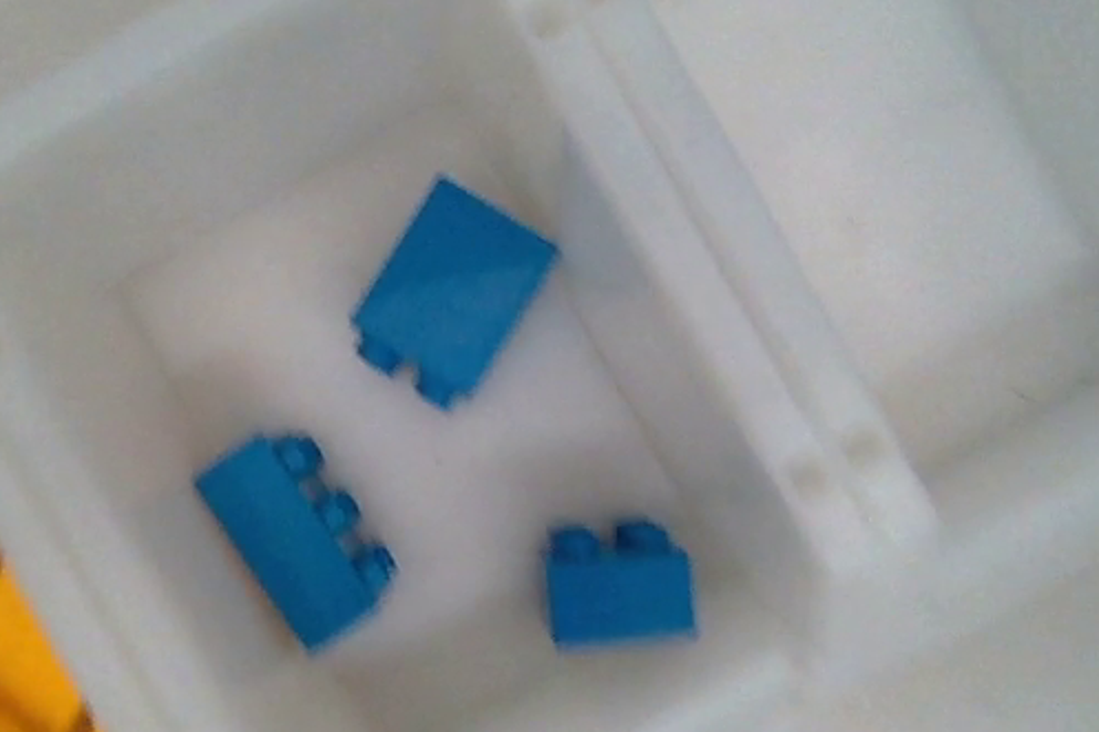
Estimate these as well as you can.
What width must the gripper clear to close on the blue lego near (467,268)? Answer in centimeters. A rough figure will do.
3 cm

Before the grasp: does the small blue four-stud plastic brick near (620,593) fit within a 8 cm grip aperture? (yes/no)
Yes.

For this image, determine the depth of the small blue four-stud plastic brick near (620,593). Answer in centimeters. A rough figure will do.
About 19 cm.

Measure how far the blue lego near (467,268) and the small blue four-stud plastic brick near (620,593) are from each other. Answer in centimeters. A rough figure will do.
I'd say 8 cm.

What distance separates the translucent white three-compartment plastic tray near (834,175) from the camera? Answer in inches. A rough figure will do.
I'd estimate 9 in.

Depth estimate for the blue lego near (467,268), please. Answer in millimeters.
Maybe 187 mm.

